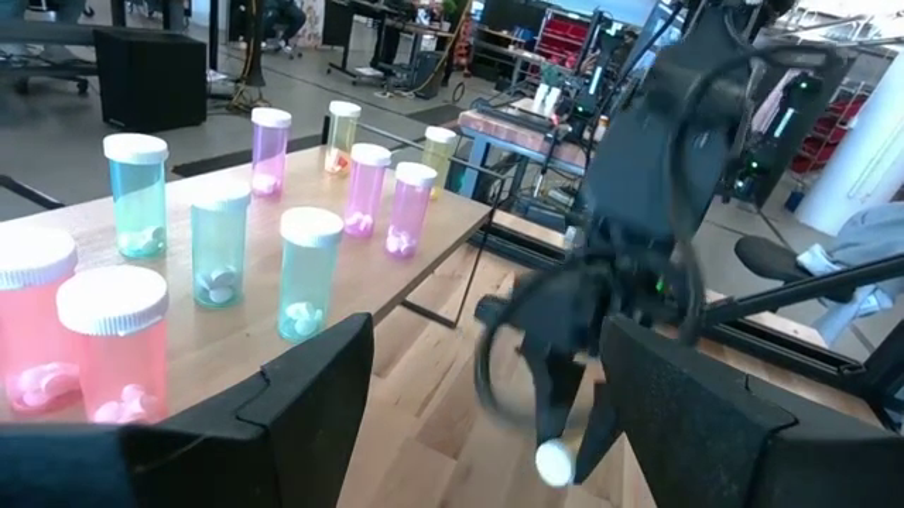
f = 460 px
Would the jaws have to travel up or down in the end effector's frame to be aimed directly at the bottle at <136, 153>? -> up
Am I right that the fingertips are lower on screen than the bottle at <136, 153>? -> Yep
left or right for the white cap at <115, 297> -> left
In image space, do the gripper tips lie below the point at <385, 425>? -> Nope
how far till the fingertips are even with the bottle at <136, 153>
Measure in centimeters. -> 13.0
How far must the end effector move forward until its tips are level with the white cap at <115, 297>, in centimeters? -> 2.3
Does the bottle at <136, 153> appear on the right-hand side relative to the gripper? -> Nope
